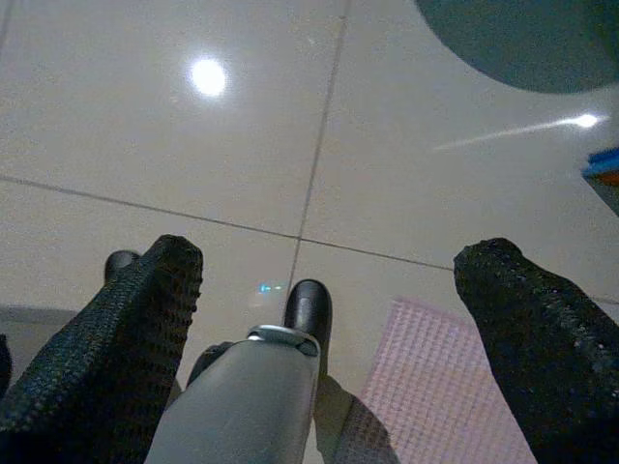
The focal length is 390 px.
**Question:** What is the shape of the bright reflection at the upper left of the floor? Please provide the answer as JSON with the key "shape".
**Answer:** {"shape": "round"}

**Question:** distance from camera to the pink mat near (x=436, y=386)?
**Answer:** It's about 24.2in away.

**Question:** How much is the distance from the pink mat near (x=436, y=386) to point (x=276, y=129)?
**Answer:** ~19.1in

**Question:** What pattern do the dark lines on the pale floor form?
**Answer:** A grid of tiles

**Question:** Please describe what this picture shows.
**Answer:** The picture shows a downward view of a glossy, pale tiled floor with two dark, textured gripper fingers at the sides, a grey object between them, part of a pink mat and a dark rounded object at the upper right.

